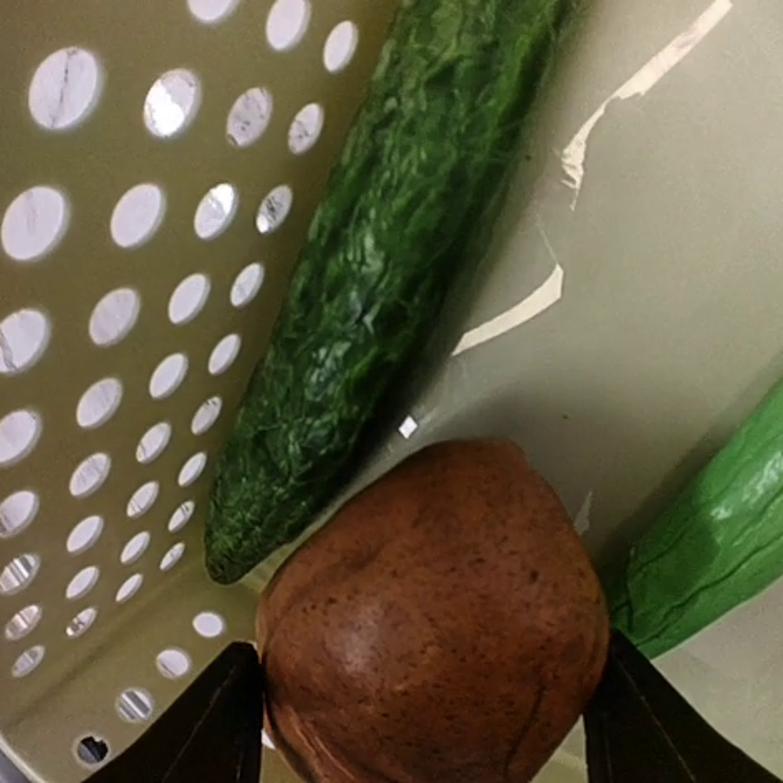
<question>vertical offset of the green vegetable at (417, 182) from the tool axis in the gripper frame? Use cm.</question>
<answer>Up by 8 centimetres.</answer>
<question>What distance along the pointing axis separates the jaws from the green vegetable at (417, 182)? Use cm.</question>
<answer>2 centimetres.</answer>
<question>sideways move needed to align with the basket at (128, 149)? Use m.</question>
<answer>Left by 0.03 metres.</answer>
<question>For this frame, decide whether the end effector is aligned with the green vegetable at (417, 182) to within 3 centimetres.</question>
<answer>Nope.</answer>
